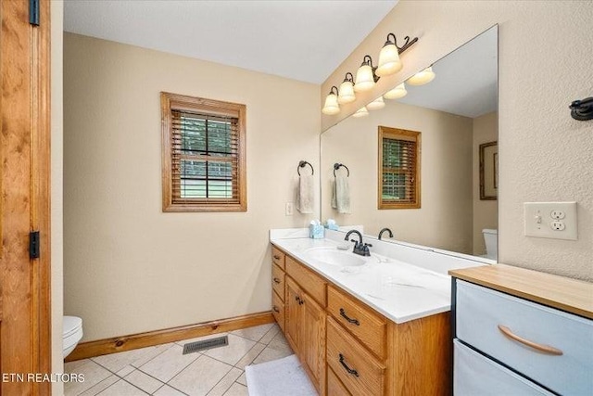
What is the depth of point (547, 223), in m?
0.792
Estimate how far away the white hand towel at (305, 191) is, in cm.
225.6
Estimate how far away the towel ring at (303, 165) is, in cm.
233.4
